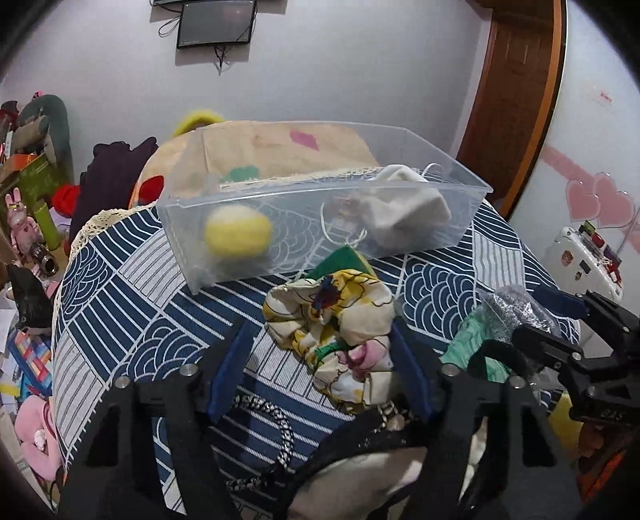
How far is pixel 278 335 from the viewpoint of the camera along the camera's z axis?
13.7cm

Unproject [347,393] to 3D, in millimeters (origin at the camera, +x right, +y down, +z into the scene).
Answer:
(13, 67, 109)

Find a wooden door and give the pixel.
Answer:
(516,92)

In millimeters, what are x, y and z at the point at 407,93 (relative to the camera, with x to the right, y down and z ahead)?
(639, -1216, 1431)

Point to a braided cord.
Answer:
(280, 424)

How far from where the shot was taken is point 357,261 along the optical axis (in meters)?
0.139

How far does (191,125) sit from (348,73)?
3.295 ft

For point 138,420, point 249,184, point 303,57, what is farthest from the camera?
point 303,57

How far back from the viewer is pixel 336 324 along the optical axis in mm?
124

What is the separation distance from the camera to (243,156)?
251 millimetres

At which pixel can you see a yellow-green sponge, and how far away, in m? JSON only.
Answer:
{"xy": [344, 260], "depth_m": 0.146}

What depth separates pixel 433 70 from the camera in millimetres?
1323

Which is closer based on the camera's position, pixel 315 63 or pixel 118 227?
pixel 118 227

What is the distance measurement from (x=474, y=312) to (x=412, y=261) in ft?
0.249

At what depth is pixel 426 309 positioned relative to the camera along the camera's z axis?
16.9 centimetres

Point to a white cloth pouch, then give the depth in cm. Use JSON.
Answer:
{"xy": [408, 208], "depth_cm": 16.6}

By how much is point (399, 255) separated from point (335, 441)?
158 mm

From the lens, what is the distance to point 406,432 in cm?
7.7

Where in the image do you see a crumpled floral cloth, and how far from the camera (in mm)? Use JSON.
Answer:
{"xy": [340, 320], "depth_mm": 117}

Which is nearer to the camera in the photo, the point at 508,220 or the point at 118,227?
the point at 118,227

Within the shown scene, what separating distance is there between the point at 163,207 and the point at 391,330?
130 mm

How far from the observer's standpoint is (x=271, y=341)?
0.473 feet

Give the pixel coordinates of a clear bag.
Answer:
(516,308)
